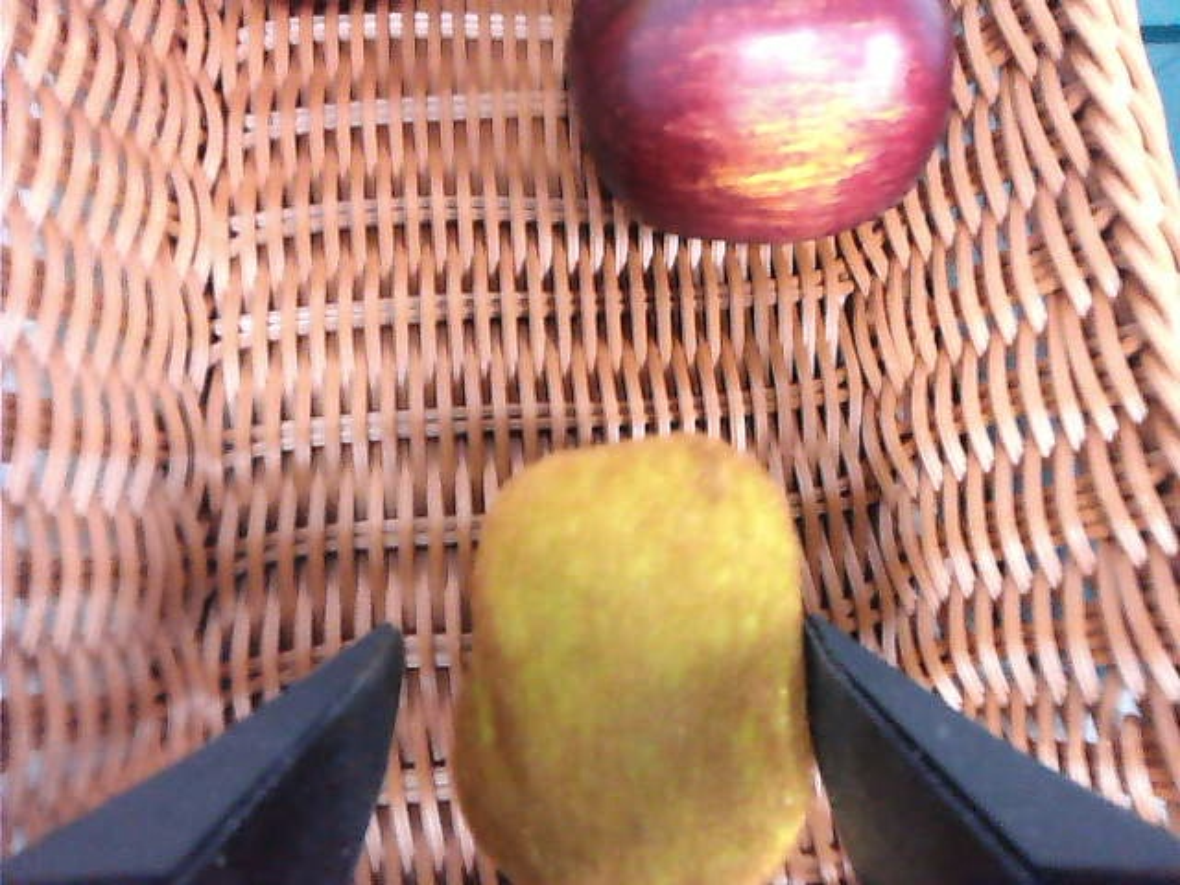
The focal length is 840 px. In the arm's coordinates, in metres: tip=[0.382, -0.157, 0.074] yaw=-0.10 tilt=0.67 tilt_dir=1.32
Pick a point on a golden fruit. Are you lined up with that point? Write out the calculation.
Golden fruit: pixel (637, 664)
Spot straight below the gripper: (610, 644)
Gap right in the image ≈ 0.001 m
Gap up in the image ≈ -0.003 m
Image right, in the arm's axes = (cos(yaw), sin(yaw)) = (cos(-0.10), sin(-0.10)) = (0.995, -0.100)
Image up, in the arm's axes = (-sin(yaw), cos(yaw)) = (0.100, 0.995)
Move = gap right * image right + gap up * image up = 0.001 * (0.995, -0.100) + (-0.003) * (0.100, 0.995) = (0.001, -0.003) m
Goal = tip + move = (0.382, -0.157) + (0.001, -0.003) = (0.383, -0.160) m
Distance to move = sqrt(0.001^2 + (-0.003)^2) = 0.003 m
Lined up (within 0.02 m)? 0.003 < 0.02, so yes
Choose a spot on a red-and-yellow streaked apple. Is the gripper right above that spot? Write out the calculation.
Red-and-yellow streaked apple: pixel (766, 102)
Spot straight below the gripper: (610, 644)
Gap right in the image ≈ 0.022 m
Gap up in the image ≈ 0.081 m
Image right, in the arm's axes = (cos(yaw), sin(yaw)) = (cos(-0.10), sin(-0.10)) = (0.995, -0.100)
Image up, in the arm's axes = (-sin(yaw), cos(yaw)) = (0.100, 0.995)
Move = gap right * image right + gap up * image up = 0.022 * (0.995, -0.100) + 0.081 * (0.100, 0.995) = (0.030, 0.078) m
Goal = tip + move = (0.382, -0.157) + (0.030, 0.078) = (0.412, -0.079) m
Distance to move = sqrt(0.030^2 + 0.078^2) = 0.084 m
Lined up (within 0.02 m)? 0.084 >= 0.02, so no
